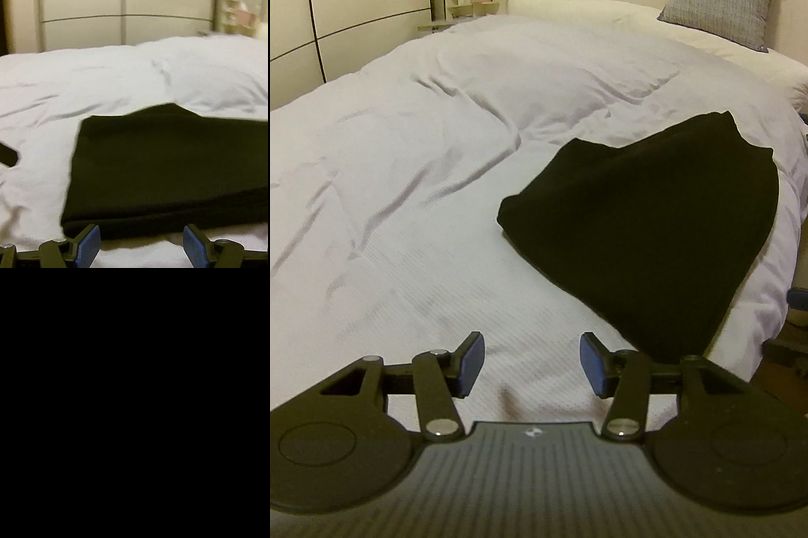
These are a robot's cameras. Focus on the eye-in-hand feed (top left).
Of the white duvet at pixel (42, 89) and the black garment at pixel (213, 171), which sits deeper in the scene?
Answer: The white duvet.
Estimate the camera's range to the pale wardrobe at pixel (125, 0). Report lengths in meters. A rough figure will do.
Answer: 2.31 meters.
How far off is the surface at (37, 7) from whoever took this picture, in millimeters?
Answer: 2254 millimeters.
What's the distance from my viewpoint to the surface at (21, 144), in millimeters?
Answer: 374 millimeters.
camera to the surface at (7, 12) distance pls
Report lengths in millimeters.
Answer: 2218 millimeters.
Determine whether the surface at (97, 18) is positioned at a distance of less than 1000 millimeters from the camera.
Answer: No.
